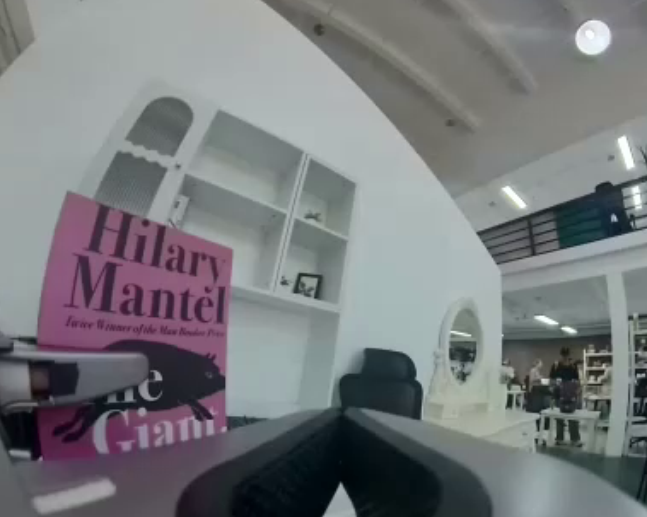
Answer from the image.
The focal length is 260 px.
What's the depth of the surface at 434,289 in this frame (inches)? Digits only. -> 64.1
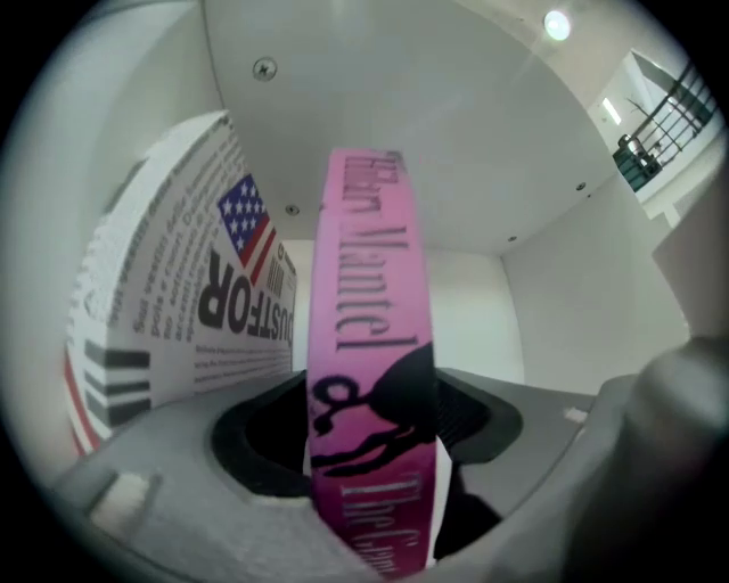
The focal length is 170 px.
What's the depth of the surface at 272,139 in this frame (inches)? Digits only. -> 3.7
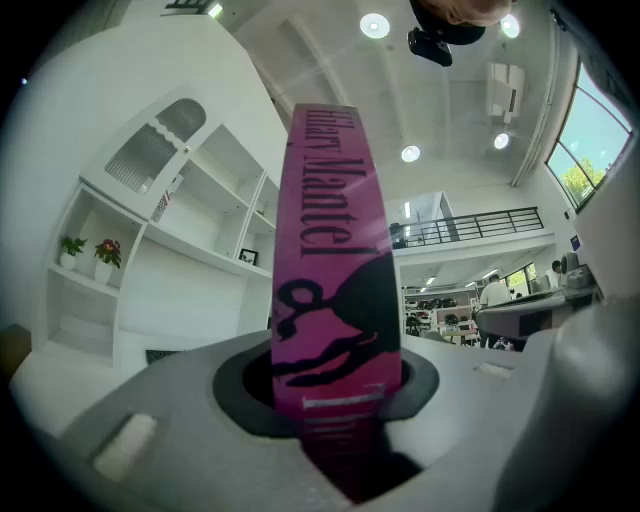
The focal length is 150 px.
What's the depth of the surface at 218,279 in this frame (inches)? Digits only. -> 31.6
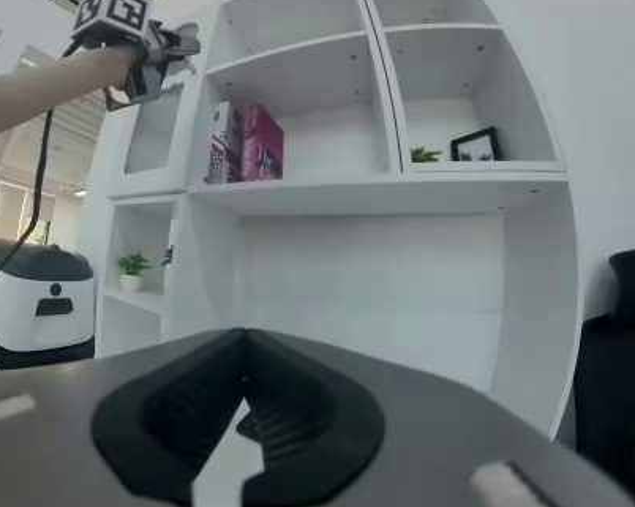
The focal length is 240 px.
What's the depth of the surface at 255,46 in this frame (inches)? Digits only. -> 25.3
